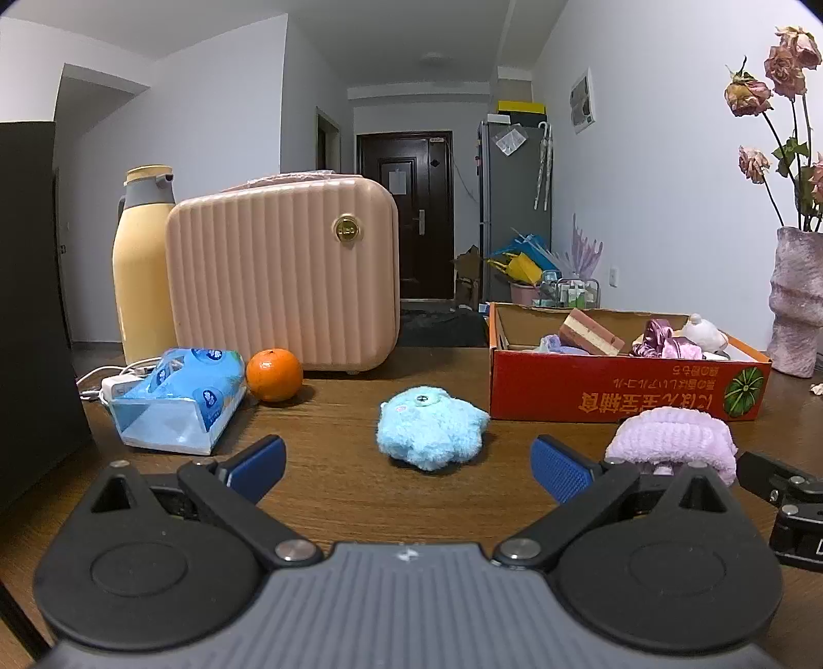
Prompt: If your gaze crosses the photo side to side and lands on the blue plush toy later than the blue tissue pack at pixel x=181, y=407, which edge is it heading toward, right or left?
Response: right

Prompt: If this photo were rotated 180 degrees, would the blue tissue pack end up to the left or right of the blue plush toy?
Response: right

